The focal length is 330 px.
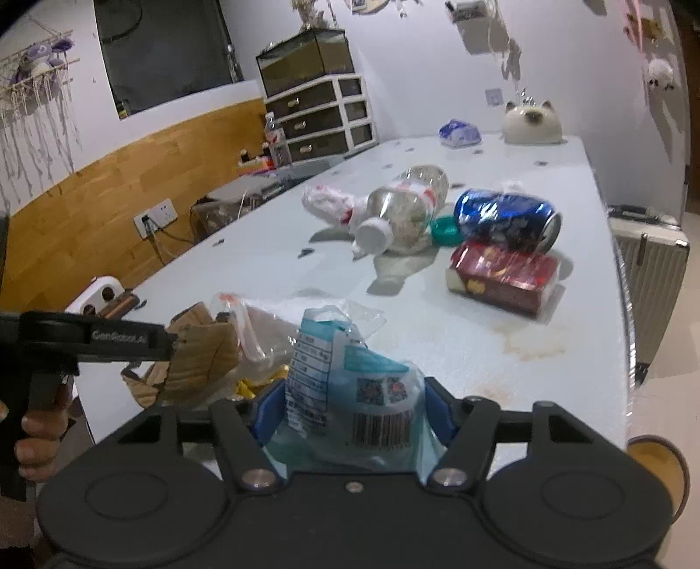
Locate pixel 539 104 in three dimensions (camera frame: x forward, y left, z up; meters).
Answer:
(0.647, -0.488, 0.535)

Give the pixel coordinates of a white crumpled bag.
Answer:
[328,201]

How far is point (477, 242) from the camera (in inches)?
10.93

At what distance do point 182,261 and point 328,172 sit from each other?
1.629 feet

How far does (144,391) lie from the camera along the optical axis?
200mm

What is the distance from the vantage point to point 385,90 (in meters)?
1.01

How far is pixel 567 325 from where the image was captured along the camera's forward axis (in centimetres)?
20.6

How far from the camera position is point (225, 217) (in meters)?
1.03

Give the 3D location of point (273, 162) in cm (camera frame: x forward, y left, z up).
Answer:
(117.8, 33.2, 56.6)

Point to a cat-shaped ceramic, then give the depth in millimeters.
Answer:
(532, 125), 660 millimeters

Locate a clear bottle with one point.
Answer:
(407, 206)

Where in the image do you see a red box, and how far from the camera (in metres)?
(503,276), 0.238 metres

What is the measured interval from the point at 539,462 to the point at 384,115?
126.6 centimetres

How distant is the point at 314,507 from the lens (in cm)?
4.8

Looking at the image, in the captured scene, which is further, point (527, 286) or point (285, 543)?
point (527, 286)

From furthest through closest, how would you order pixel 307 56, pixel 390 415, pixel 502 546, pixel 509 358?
pixel 307 56, pixel 509 358, pixel 390 415, pixel 502 546

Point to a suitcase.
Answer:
[648, 263]

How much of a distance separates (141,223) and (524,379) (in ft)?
4.10

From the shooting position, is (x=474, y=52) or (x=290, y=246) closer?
(x=290, y=246)

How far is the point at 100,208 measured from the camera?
84.0 cm

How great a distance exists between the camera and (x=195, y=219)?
1135mm

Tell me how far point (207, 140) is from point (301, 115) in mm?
443

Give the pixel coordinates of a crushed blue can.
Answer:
[508,219]
